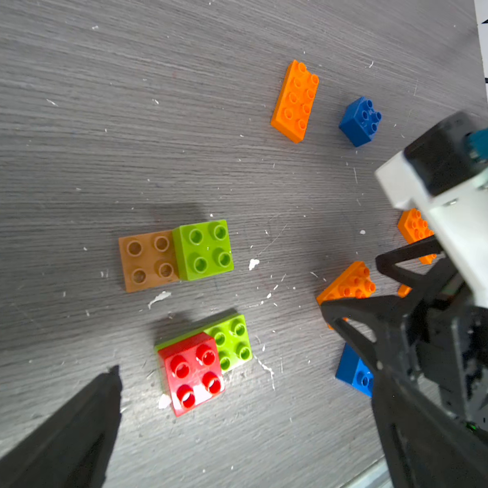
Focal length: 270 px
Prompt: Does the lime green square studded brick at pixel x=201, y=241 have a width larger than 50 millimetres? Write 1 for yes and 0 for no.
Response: 0

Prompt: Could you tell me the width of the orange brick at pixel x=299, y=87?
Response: I'd put it at 32 millimetres.

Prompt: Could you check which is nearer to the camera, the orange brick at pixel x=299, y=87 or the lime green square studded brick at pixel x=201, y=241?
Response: The lime green square studded brick, it seems.

